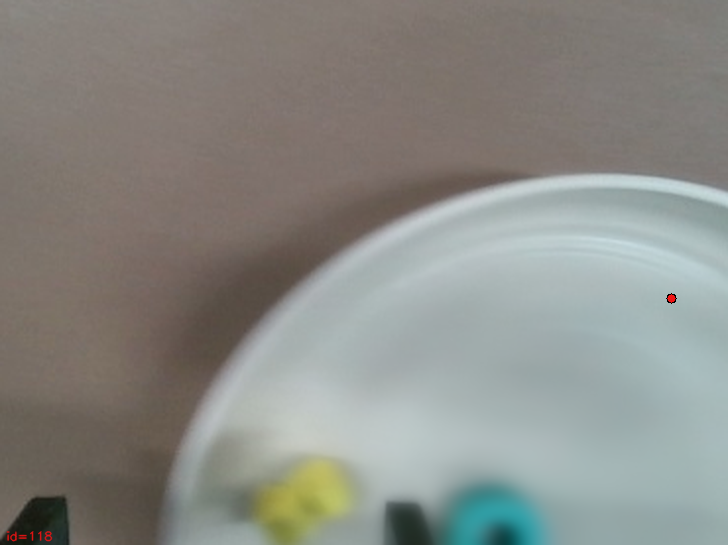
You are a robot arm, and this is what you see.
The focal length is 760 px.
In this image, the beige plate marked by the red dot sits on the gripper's right.
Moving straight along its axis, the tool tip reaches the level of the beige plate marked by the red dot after 30 millimeters.
